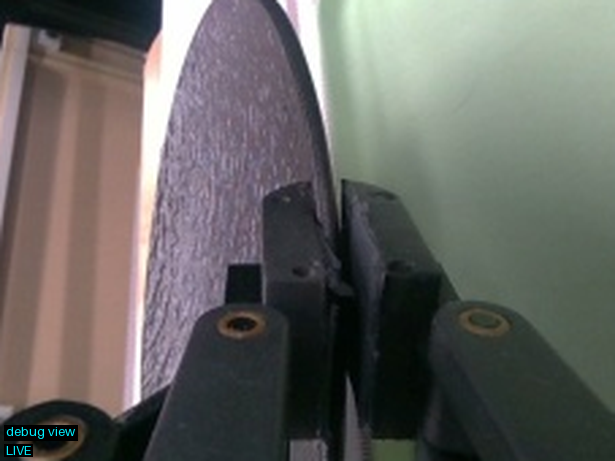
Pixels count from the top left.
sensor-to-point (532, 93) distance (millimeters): 175
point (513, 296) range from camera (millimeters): 169
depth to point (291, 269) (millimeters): 85
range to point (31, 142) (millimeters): 1500
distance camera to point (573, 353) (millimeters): 153
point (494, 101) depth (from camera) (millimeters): 186
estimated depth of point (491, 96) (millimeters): 187
